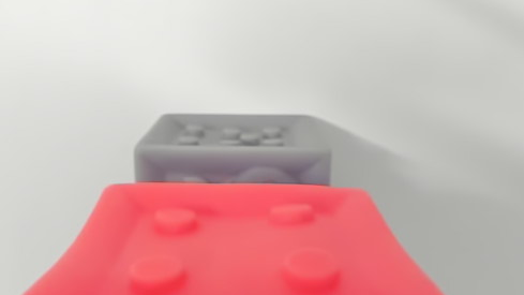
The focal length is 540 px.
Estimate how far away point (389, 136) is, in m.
0.197
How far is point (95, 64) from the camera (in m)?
0.189
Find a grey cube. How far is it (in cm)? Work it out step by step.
Pixel: (216, 148)
Opposite edges: (136, 147), (329, 149)
Size in pixels = √((329 - 136)² + (149 - 147)²) = 193 px
Physical size ≈ 5.2 cm
Distance = focal length · physical size / size in pixels = 540 · 5.2 / 193 = 14.5 cm
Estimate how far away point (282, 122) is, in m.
0.188
